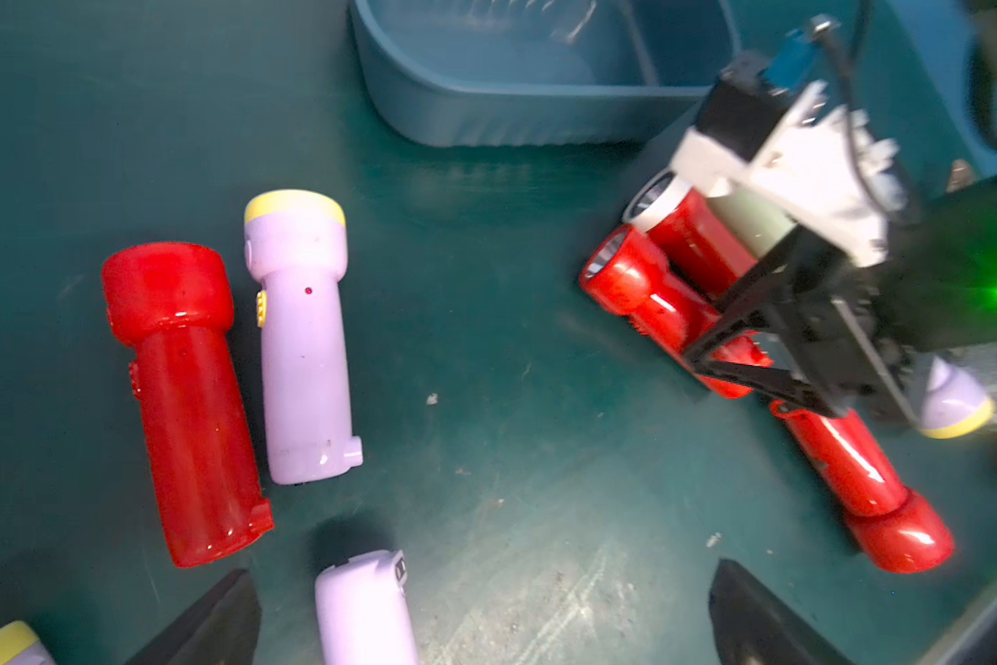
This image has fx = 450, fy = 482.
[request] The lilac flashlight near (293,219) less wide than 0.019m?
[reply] No.
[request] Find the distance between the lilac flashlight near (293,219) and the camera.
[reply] The lilac flashlight near (293,219) has a depth from the camera of 0.193m.
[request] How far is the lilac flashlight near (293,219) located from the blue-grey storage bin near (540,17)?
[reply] The distance separating the lilac flashlight near (293,219) and the blue-grey storage bin near (540,17) is roughly 0.239m.
